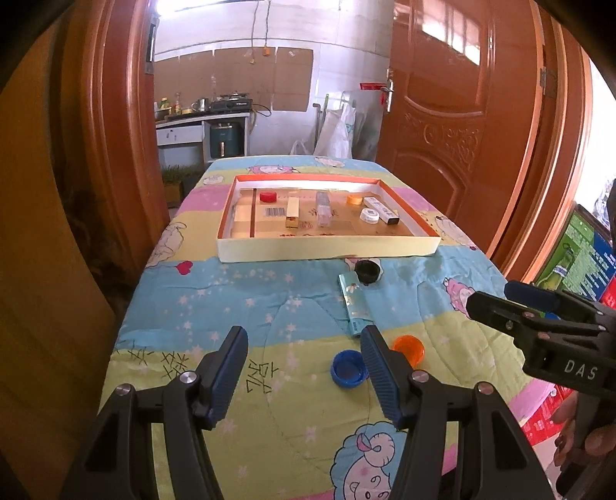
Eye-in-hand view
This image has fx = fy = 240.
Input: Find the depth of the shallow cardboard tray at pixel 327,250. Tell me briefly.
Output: Close to 27.9 cm.
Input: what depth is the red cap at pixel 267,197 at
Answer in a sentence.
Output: The red cap at pixel 267,197 sits about 38.5 cm away.
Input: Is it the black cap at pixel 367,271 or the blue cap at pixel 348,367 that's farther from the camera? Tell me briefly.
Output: The black cap, I'd say.
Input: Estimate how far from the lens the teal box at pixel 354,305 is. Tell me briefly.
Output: Roughly 22.2 cm.
